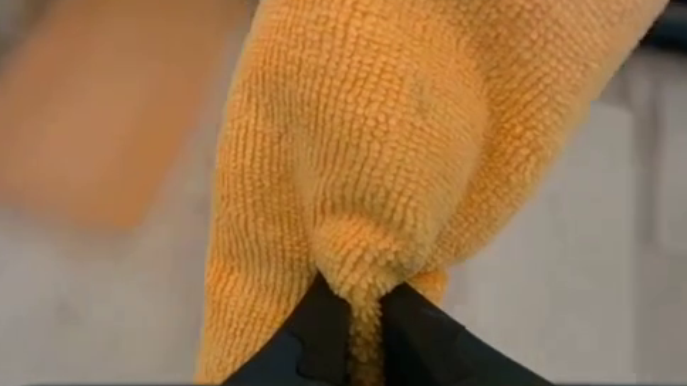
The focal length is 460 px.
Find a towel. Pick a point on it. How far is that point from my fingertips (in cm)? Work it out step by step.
Where the fingertips would meet: at (363, 299), depth: about 10.9 cm
Towel: at (423, 70), depth: about 9.2 cm
Forward = object depth - fingertip depth = 9.2 - 10.9 = -1.7 cm
Right of the fingertips: about 1.1 cm
Down from the fingertips: about -4.9 cm
Distance = sqrt(forward^2 + right^2 + down^2) = sqrt((-1.7)^2 + 1.1^2 + (-4.9)^2) = 5.3 cm
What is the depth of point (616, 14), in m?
0.097
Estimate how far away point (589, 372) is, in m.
0.247
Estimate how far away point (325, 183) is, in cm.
9.4
